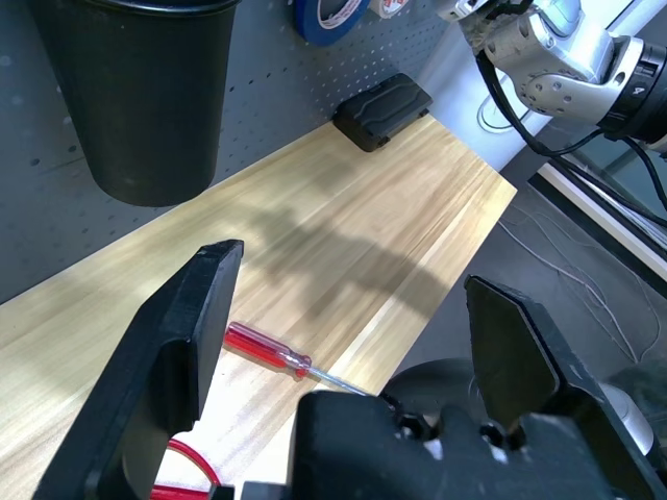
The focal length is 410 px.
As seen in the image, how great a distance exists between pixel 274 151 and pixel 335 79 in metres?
0.116

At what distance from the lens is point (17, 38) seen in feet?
0.631

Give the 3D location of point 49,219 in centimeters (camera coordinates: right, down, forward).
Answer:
(-19.9, -2.4, 29.4)

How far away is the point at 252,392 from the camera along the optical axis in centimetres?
37.4

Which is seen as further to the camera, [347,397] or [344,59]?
[344,59]

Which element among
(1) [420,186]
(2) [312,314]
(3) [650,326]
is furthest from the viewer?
(3) [650,326]

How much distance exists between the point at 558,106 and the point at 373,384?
0.292 metres

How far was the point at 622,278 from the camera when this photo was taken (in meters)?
1.682

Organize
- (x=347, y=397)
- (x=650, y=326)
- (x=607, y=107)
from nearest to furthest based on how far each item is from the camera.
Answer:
(x=347, y=397)
(x=607, y=107)
(x=650, y=326)

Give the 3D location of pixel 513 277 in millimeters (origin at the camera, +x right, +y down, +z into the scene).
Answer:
(686, 91, 1527)

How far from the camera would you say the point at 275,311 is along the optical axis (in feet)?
1.401

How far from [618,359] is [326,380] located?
1.546m

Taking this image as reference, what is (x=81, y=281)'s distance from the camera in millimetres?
381

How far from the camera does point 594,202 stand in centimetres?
185.7

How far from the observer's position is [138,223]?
1.311ft

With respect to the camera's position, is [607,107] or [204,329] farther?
[607,107]

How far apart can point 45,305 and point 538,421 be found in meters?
0.409

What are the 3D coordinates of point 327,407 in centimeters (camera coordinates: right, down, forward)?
(0.0, 2.4, 6.3)

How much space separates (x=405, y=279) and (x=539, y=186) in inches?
65.13

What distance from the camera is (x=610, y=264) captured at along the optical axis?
1712 millimetres

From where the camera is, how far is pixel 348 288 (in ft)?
1.546

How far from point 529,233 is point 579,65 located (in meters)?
1.582

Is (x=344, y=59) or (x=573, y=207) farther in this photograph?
(x=573, y=207)
